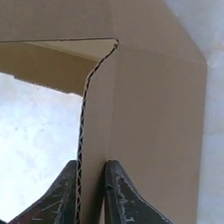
Looking at this photo, is pixel (107, 29) or pixel (67, 82) farther from where the picture was taken?
Answer: pixel (67, 82)
Estimate the camera's range to pixel (3, 178).
Answer: Somewhere near 47.6 cm.
Checking: how far is pixel (49, 55) from pixel (3, 178)?
Answer: That's roughly 15.3 cm.
At what distance from the camera does pixel (207, 123) appear?
Answer: Depth: 40.6 cm.
How far apart, point to point, are pixel (107, 29) and pixel (67, 82)?
Answer: The distance is about 27.9 cm.
